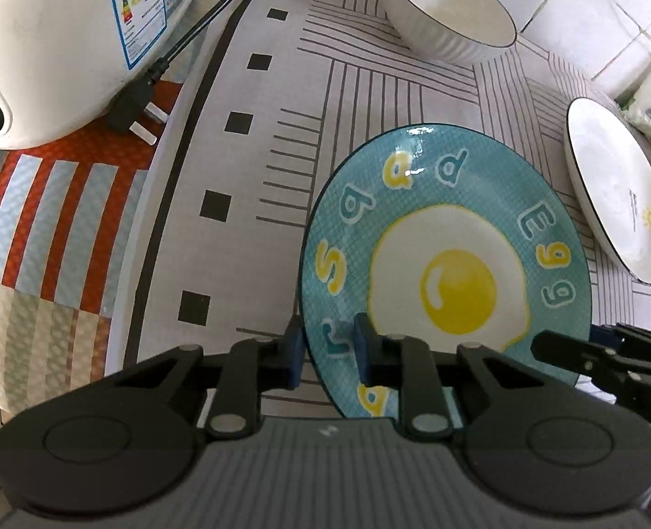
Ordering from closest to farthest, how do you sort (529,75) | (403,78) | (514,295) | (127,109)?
(127,109), (514,295), (403,78), (529,75)

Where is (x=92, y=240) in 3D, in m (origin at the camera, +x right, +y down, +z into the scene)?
(-0.122, -0.013, 0.151)

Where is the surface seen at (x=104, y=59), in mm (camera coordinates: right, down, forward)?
(-114, -105, 125)

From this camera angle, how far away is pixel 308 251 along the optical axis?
0.148 m

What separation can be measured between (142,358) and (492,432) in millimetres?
150

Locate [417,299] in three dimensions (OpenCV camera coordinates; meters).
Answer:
(0.049, 0.019, 0.178)

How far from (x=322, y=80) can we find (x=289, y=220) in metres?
0.109

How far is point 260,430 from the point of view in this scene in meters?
0.061

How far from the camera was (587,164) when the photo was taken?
253 mm

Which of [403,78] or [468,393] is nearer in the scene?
[468,393]

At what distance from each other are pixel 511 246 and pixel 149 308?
0.214m

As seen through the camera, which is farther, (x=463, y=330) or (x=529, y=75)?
(x=529, y=75)

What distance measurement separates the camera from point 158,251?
0.522ft

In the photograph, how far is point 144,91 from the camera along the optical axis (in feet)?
0.531

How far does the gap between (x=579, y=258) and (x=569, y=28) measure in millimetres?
344

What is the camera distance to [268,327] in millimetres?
163

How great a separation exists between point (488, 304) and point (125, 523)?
201mm

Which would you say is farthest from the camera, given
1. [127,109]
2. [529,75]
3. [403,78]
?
[529,75]

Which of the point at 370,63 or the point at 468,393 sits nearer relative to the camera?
the point at 468,393

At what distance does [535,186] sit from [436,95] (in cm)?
10.4

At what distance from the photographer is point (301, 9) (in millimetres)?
228

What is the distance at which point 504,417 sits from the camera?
0.060 metres

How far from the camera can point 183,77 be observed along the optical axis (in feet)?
0.621
